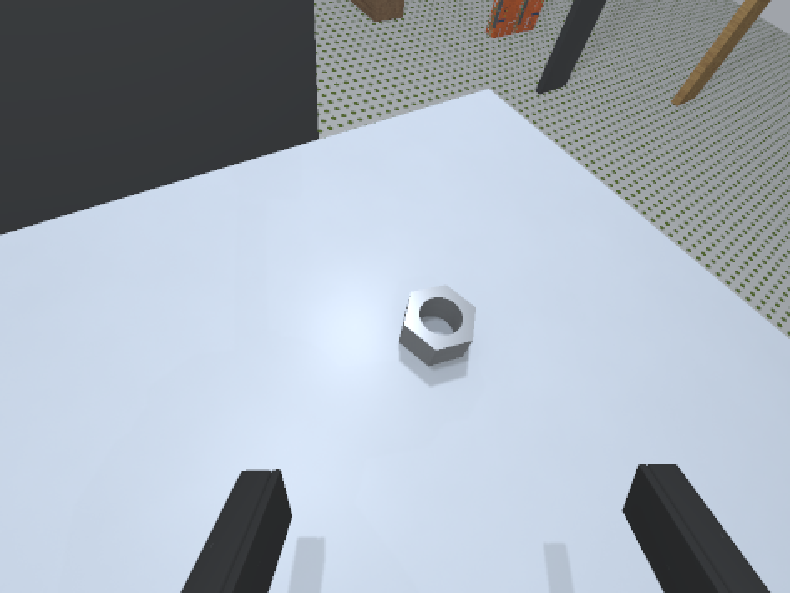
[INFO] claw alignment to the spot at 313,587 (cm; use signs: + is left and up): (+5.6, -7.8)
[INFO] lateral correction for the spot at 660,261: right
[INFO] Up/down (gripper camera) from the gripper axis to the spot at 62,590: down
